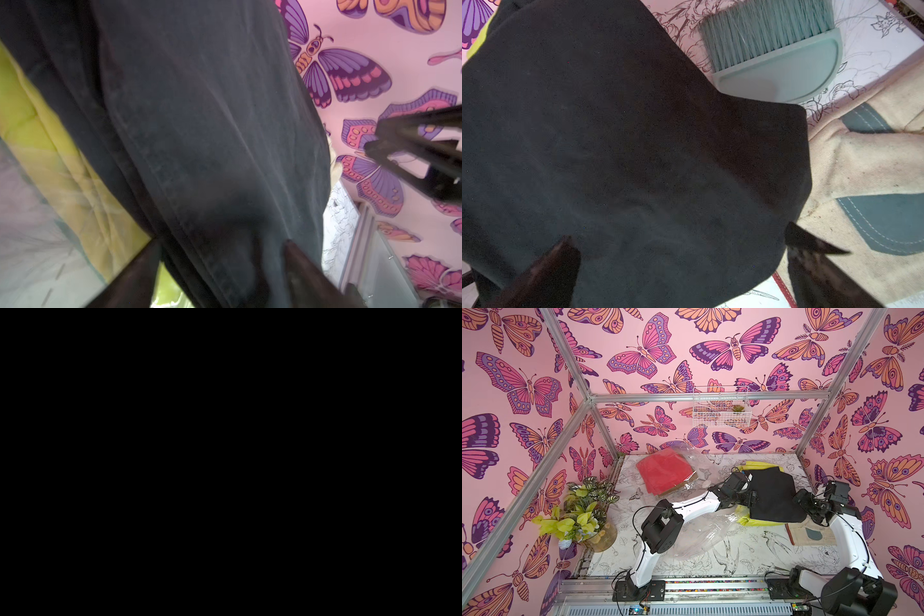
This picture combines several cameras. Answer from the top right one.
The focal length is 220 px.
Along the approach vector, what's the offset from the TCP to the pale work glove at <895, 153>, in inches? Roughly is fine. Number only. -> 3
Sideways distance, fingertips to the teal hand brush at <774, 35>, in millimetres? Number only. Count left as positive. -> -92
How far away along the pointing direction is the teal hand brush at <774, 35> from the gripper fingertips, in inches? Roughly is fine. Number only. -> 7
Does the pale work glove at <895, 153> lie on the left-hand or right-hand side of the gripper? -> right
